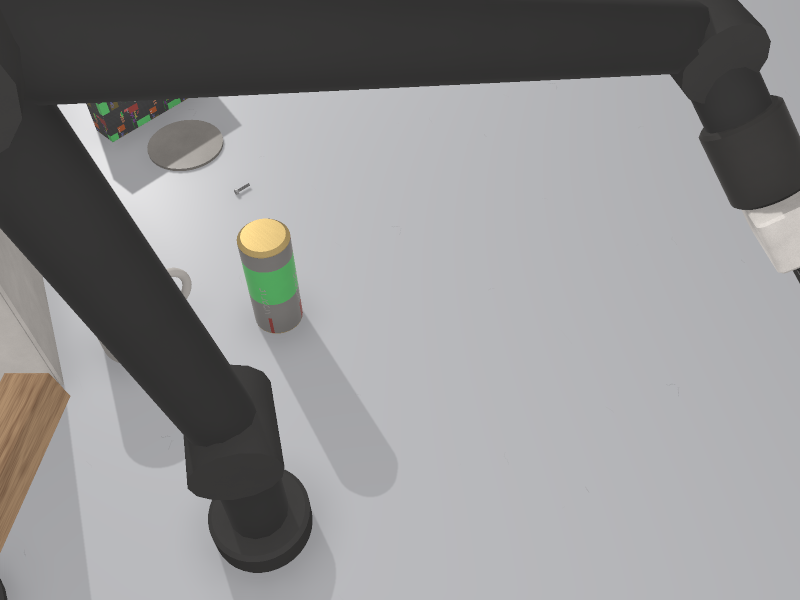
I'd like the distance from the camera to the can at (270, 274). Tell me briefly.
Somewhere near 76.8 centimetres.
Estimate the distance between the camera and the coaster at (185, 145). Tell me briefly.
I'd estimate 104.1 centimetres.
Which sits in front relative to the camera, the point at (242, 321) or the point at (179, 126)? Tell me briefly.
That's the point at (242, 321).
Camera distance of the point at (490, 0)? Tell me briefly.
Somewhere near 44.2 centimetres.
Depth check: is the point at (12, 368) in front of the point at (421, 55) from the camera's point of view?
no
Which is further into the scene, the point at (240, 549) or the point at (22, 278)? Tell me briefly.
The point at (22, 278), it's more distant.
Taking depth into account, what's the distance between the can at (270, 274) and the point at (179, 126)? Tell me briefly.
Estimated: 40.7 centimetres.
